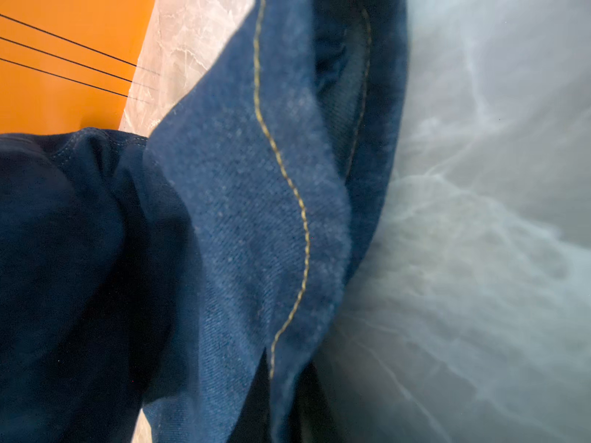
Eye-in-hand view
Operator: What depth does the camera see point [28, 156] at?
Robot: 10.1 cm from the camera.
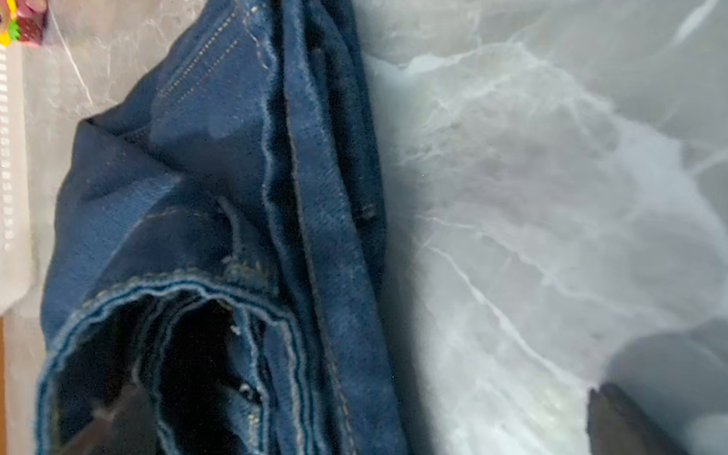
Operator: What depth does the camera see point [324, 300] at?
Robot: 13.0 cm from the camera.
